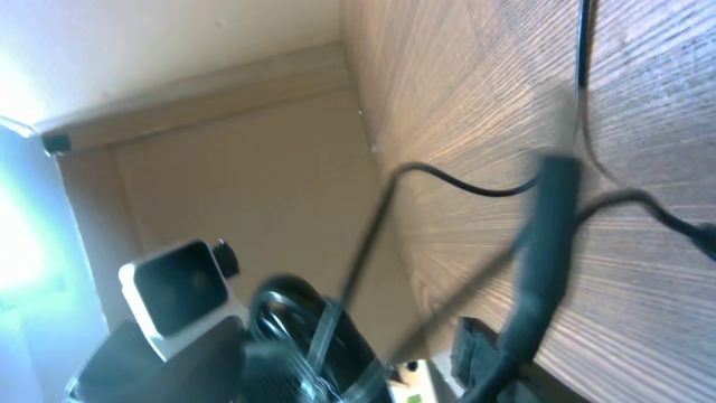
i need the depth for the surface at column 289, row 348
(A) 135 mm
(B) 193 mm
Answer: (A)
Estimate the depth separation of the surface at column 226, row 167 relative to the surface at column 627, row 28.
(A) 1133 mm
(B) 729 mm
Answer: (B)
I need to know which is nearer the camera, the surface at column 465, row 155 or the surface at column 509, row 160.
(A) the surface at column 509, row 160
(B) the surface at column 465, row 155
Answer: (A)
